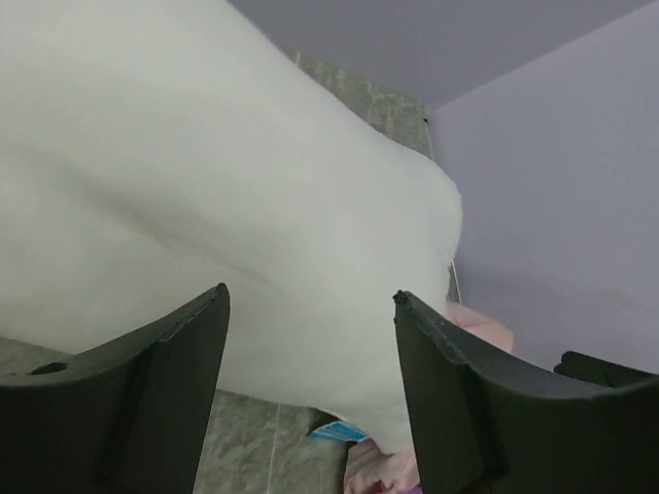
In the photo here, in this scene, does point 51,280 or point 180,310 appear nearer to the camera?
point 180,310

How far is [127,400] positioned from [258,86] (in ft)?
0.651

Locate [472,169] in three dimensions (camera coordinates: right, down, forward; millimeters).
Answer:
(290, -162, 808)

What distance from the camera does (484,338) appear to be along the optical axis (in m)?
0.514

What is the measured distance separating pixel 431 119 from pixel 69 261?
0.807 m

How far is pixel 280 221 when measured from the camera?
0.778ft

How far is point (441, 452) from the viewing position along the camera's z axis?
9.0cm

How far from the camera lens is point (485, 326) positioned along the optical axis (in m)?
0.528

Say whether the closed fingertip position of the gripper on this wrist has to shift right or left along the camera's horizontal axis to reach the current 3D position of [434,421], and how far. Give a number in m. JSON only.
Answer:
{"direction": "right", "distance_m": 0.031}

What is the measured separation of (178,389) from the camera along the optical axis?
101 mm

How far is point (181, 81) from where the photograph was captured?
0.663 feet

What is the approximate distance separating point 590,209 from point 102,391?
768mm

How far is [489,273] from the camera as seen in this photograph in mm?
792

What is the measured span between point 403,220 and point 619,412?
286mm

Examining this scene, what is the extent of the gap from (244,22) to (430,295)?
249mm

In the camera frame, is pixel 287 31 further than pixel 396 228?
Yes

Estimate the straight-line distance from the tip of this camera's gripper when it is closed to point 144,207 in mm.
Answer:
106

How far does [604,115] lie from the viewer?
2.117 ft

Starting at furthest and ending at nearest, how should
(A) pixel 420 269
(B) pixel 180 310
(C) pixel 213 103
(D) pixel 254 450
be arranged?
(D) pixel 254 450
(A) pixel 420 269
(C) pixel 213 103
(B) pixel 180 310

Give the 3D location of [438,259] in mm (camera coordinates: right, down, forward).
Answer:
(98, 9, 359)

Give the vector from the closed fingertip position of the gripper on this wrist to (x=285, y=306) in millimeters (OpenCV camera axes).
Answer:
(-21, 18, 107)

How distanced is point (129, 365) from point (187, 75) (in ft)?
0.564

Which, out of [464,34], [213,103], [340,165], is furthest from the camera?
[464,34]

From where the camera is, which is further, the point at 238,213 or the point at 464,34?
the point at 464,34

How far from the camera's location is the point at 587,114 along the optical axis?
0.662 metres

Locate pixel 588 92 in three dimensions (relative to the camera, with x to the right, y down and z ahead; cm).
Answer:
(43.2, -26.1, 66.0)

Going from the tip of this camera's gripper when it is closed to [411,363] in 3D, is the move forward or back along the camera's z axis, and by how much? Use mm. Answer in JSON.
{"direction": "back", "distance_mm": 26}
